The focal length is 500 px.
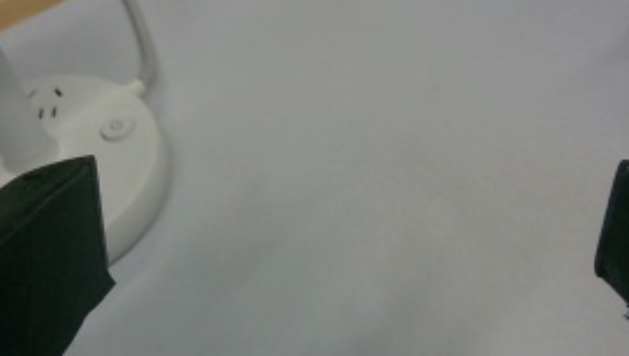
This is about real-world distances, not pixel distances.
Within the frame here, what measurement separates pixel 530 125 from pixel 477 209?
0.237 feet

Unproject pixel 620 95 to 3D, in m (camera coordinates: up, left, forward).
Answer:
(0.050, -0.186, 0.306)

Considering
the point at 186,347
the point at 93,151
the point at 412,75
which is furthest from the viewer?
the point at 412,75

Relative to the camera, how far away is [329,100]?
0.968ft

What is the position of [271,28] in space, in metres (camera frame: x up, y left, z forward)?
(0.101, 0.029, 0.336)

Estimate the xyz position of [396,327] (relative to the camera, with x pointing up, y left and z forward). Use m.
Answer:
(-0.063, -0.034, 0.215)

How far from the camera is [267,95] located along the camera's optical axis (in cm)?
29.6

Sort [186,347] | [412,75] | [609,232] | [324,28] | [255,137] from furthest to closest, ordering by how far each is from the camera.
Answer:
[324,28] > [412,75] > [255,137] > [186,347] > [609,232]

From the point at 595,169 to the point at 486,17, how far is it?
13.8 centimetres

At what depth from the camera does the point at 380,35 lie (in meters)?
0.335

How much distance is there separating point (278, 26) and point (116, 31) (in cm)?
10.9

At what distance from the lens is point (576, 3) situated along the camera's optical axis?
366 millimetres

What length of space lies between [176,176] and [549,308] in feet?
0.609

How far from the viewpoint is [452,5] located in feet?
1.177

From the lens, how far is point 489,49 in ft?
1.080

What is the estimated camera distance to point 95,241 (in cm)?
8.6

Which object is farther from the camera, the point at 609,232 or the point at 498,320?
the point at 498,320

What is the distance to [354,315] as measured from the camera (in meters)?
0.217

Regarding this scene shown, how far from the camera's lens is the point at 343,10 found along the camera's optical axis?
35.0 centimetres

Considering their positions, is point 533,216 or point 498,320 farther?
point 533,216

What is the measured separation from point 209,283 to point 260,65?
148 millimetres

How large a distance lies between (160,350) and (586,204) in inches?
8.42

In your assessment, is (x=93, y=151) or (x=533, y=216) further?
(x=533, y=216)
